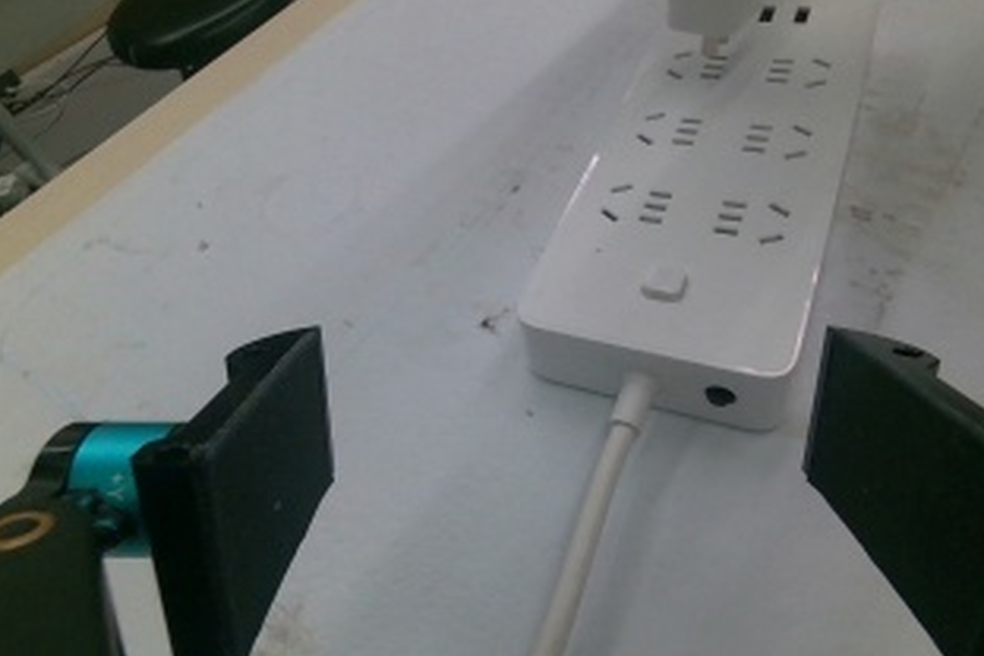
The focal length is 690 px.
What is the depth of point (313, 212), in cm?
31.9
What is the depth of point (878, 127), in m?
0.28
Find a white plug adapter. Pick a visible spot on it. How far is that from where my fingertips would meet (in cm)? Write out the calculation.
Where the fingertips would meet: pixel (566, 408), depth: about 11.4 cm
White plug adapter: pixel (676, 272), depth: about 21.3 cm
Ahead = object depth - fingertip depth = 21.3 - 11.4 = 9.9 cm
Right of the fingertips: about 4.3 cm
Down from the fingertips: about -3.6 cm
Total distance = sqrt(ahead^2 + right^2 + down^2) = sqrt(9.9^2 + 4.3^2 + (-3.6)^2) = 11.4 cm
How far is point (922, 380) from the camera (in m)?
0.09
